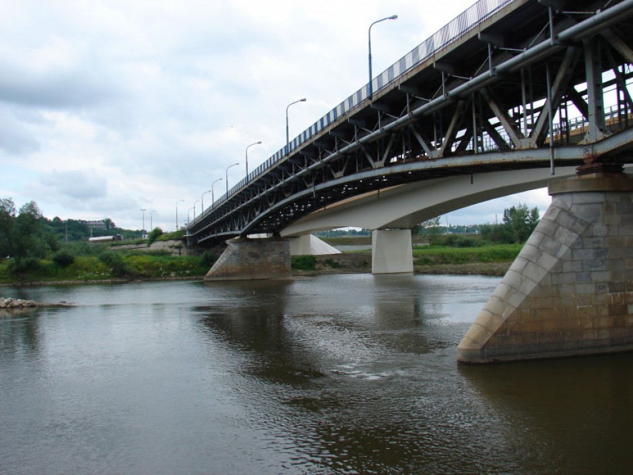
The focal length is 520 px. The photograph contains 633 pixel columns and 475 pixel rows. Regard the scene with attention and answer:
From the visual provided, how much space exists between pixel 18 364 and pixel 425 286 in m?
30.8

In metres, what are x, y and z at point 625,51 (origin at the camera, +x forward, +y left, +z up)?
(12.71, -7.48, 4.51)

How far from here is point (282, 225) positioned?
59.4m

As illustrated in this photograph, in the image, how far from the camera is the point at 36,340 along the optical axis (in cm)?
2142

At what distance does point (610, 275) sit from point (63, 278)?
205 ft

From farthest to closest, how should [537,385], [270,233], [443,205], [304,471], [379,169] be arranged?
1. [270,233]
2. [443,205]
3. [379,169]
4. [537,385]
5. [304,471]

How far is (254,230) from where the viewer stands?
61656mm

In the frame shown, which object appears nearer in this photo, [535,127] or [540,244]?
[540,244]

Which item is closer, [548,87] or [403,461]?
[403,461]

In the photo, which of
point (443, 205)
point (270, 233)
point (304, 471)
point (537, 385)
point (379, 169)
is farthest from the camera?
point (270, 233)

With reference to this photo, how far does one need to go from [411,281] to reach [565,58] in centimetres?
3328

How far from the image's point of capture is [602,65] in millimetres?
15164

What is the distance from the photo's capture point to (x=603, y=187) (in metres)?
13.7

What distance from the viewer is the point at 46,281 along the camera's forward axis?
61.7m

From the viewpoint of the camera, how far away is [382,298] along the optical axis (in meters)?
33.7

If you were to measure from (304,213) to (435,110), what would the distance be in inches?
1213

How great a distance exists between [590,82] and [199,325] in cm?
1866

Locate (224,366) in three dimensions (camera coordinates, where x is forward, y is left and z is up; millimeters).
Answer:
(15727, 2757, -3857)

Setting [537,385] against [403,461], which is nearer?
[403,461]

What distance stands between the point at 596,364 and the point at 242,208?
47.0 m

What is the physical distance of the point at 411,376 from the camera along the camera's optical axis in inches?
523

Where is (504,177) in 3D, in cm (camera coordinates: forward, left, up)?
(2891, -1038, 330)

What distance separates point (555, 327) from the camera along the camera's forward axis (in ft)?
44.1
